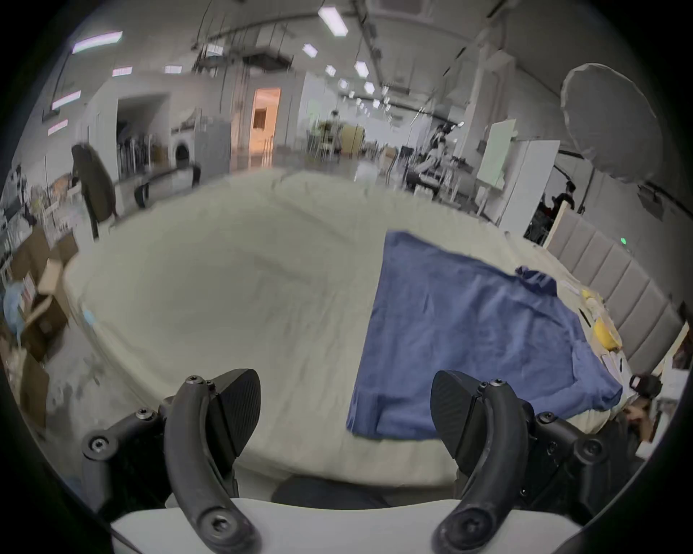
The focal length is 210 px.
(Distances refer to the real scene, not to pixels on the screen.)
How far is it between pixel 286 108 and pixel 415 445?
304.91 inches

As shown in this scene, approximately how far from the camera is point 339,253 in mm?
403

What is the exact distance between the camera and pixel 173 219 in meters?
0.428

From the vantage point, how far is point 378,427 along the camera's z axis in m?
0.173

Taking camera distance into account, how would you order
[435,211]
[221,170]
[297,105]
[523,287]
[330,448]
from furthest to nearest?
1. [297,105]
2. [221,170]
3. [435,211]
4. [523,287]
5. [330,448]

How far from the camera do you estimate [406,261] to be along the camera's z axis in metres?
0.417

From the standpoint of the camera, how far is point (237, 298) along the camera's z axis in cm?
27.2

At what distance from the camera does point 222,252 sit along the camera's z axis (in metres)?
0.347

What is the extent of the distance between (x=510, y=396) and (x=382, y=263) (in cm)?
35.1

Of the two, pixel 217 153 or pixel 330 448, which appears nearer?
pixel 330 448

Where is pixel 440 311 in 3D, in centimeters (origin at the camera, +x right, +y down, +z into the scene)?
(15.5, 5.6, 31.6)

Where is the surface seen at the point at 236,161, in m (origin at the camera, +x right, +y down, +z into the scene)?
(-2.703, -2.868, 4.053)

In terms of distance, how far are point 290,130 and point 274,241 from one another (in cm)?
714.2

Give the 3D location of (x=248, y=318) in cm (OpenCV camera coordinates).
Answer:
(-13.0, 5.4, 24.9)

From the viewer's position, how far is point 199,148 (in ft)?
4.965

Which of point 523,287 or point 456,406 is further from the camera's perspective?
point 523,287

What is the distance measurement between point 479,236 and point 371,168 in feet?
17.521

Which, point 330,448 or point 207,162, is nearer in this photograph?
point 330,448

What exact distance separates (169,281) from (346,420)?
341mm

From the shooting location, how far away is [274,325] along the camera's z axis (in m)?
0.250

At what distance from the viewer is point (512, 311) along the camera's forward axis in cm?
35.0

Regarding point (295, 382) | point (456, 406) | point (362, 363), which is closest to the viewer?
point (456, 406)

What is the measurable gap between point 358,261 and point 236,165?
189.03 inches
